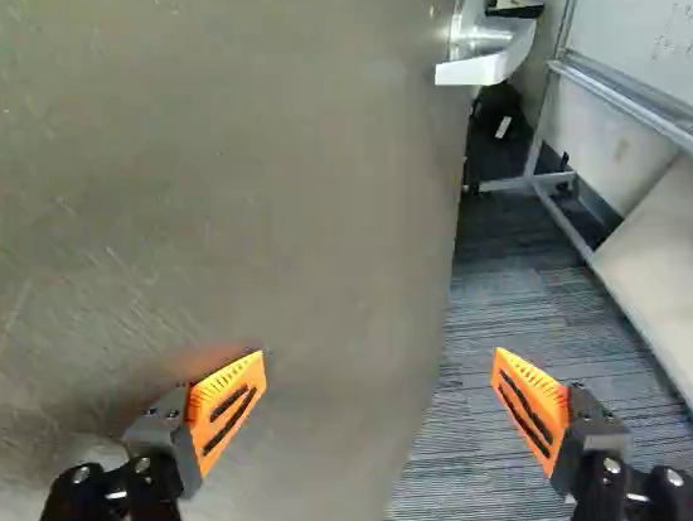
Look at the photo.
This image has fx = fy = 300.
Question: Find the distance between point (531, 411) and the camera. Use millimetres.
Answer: 125 millimetres

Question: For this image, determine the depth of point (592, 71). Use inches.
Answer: 43.0 inches

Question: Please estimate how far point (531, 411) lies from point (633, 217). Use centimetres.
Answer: 142.0 centimetres

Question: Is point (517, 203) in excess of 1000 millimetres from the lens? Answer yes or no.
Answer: yes

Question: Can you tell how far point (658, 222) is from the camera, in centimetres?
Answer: 97.6 centimetres

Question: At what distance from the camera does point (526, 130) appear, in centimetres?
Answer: 221.0 centimetres

